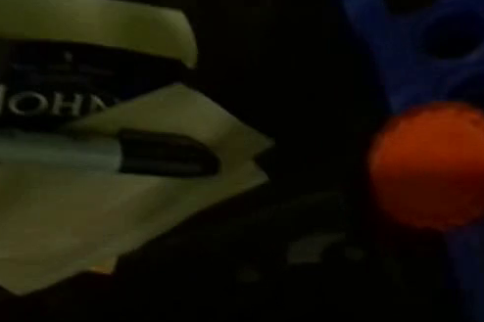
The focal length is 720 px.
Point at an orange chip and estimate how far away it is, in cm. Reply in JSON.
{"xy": [439, 165], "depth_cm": 15.5}
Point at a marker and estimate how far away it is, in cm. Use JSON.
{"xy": [13, 147], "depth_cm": 30.3}
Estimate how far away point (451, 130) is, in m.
0.15
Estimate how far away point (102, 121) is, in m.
0.32
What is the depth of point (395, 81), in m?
0.26
